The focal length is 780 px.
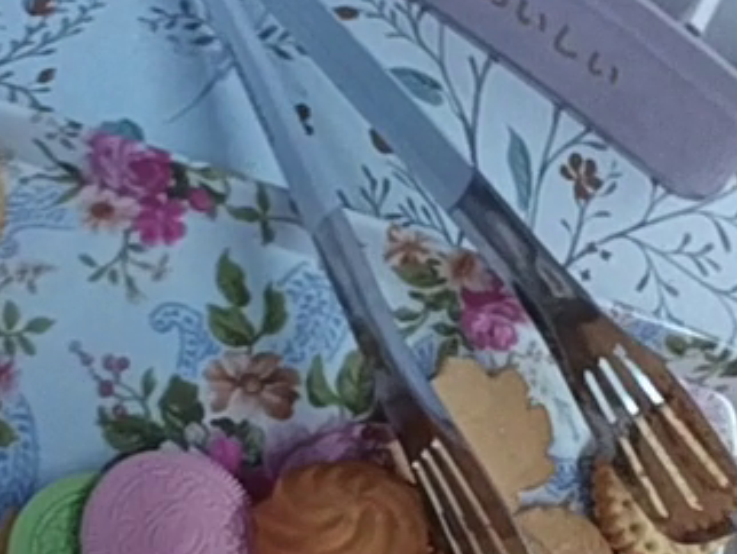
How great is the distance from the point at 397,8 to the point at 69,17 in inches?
4.31

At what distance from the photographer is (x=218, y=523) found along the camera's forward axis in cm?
17.7

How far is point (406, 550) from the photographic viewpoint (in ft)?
0.549

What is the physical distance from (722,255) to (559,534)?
0.113 metres

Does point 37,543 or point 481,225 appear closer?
point 37,543

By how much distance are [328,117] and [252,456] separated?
0.343ft

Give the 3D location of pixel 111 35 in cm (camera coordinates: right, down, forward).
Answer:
(-8.1, -7.7, 23.1)

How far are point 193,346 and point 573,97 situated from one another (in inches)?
5.72

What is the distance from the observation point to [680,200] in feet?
0.825

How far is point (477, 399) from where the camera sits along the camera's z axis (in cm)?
19.7

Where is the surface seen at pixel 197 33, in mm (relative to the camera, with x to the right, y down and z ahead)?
(-53, -78, 237)

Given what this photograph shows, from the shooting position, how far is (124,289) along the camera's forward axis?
0.664 ft

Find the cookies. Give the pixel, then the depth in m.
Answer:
(351, 534), 0.165 m

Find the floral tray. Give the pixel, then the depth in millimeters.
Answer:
(143, 278), 204 millimeters

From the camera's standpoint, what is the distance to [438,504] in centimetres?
17.1

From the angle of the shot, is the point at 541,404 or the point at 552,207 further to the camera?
the point at 552,207

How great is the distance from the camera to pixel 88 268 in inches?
7.95

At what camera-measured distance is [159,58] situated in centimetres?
23.1

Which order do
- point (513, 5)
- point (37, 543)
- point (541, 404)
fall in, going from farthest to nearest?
point (513, 5), point (541, 404), point (37, 543)
